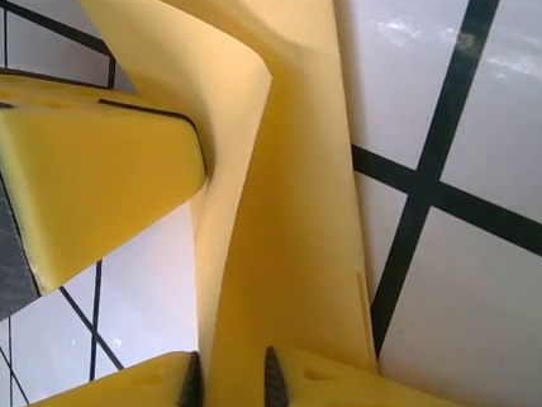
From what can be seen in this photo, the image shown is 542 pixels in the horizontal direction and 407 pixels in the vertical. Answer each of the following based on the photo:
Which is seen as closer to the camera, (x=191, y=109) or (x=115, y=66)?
(x=191, y=109)

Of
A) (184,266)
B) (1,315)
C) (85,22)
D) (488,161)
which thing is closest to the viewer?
(488,161)

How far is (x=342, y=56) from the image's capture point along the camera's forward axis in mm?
83

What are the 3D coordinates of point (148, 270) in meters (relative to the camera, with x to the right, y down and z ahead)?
(-0.035, 0.019, 0.142)

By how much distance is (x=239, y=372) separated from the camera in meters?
0.102

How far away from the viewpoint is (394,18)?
76 millimetres

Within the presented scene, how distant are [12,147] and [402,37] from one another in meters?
0.065

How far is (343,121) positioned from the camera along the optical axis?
8.2cm

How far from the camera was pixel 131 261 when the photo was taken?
0.149m

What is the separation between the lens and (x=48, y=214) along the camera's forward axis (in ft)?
0.277

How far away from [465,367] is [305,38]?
0.057 metres

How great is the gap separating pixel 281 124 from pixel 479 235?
0.037m

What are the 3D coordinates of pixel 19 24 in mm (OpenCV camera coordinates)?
(-101, -72, 190)

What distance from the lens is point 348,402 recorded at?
0.072 meters

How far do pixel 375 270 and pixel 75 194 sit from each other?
0.054 meters

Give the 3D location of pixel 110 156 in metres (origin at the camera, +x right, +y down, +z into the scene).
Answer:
(-0.030, -0.009, 0.090)

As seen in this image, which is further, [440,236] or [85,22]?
[85,22]

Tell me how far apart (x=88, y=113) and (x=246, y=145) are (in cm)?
3.0

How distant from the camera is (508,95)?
6.6 centimetres

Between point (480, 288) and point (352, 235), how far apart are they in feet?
0.068

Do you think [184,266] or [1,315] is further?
[184,266]

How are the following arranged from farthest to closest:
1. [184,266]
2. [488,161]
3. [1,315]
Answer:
[184,266], [1,315], [488,161]

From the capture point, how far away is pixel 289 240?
0.308 ft
